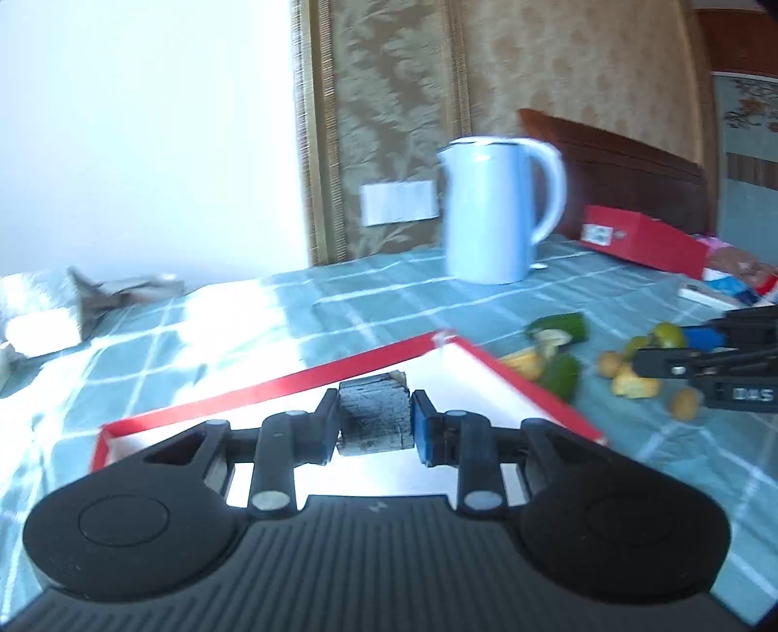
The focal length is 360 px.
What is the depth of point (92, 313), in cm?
46.1
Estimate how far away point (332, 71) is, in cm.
63.1
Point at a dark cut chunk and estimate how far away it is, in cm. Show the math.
Position in the image: (373, 408)
Endpoints: (370, 376), (376, 453)
Apparent size = √((376 − 370)² + (453 − 376)²) = 77 px
True size ≈ 3.2 cm
Depth = focal length × true size / apparent size = 360 × 3.2 / 77 = 15.0 cm
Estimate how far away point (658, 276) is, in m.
0.552
